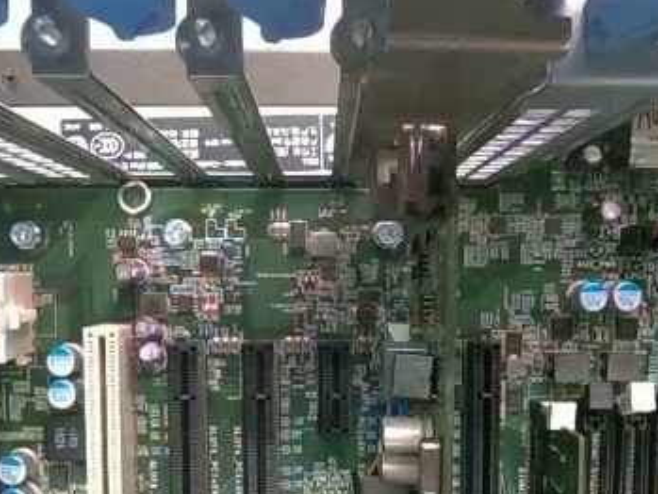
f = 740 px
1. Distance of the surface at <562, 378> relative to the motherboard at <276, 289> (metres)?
0.083 m
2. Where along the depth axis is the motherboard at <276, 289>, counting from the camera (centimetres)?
20.7 cm
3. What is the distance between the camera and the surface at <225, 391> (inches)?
8.1 in
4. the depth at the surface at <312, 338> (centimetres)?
20.7 cm
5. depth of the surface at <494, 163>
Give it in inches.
6.7 in
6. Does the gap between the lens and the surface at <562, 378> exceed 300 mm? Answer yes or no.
No
